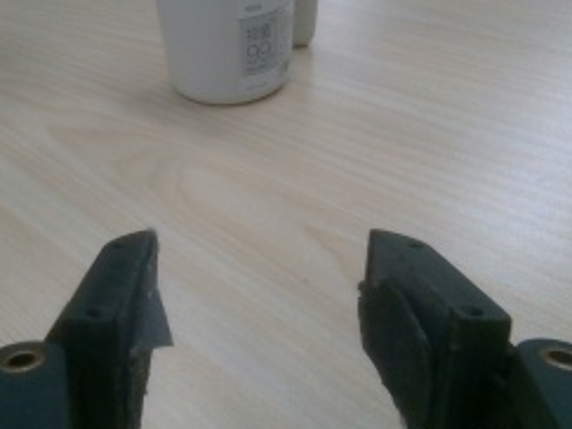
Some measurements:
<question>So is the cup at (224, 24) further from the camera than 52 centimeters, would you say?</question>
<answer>no</answer>
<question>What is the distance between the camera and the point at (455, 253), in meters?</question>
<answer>Along the camera's viewing axis, the point at (455, 253) is 0.196 meters out.</answer>
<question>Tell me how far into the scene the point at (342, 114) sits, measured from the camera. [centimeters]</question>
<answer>The distance from the camera to the point at (342, 114) is 27.2 centimeters.</answer>
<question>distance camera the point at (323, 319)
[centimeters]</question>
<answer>From where the picture was taken, the point at (323, 319) is about 17.2 centimeters away.</answer>
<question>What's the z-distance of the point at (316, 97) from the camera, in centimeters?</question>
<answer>The point at (316, 97) lies at roughly 28.5 centimeters from the camera.</answer>
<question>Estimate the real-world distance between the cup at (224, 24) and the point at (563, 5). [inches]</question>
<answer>The point at (563, 5) lies at a distance from the cup at (224, 24) of about 10.4 inches.</answer>
